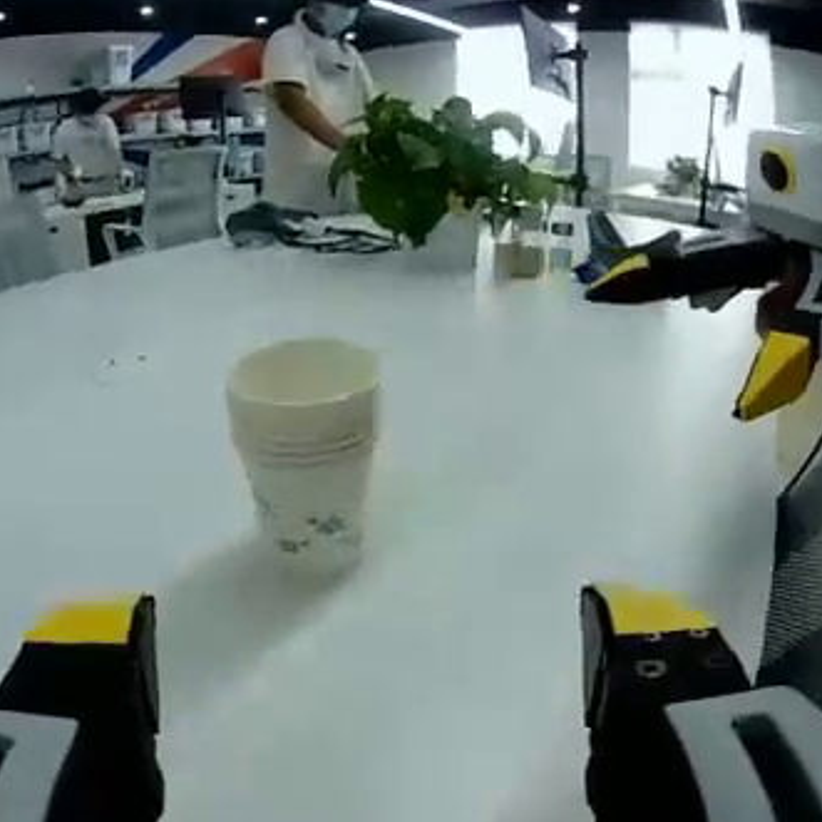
Suppose a person claims the potted plant at (433, 177) is farther from the lens than the top cup at (311, 413). Is that person wrong or right?
right
Suppose we store range-from-camera for the potted plant at (433, 177) and the top cup at (311, 413). Which gets the maximum of the two ranges, the top cup at (311, 413) or the potted plant at (433, 177)?
the potted plant
If the photo were flipped upside down, which of the top cup at (311, 413) or the potted plant at (433, 177) would end up nearer the top edge?
the top cup
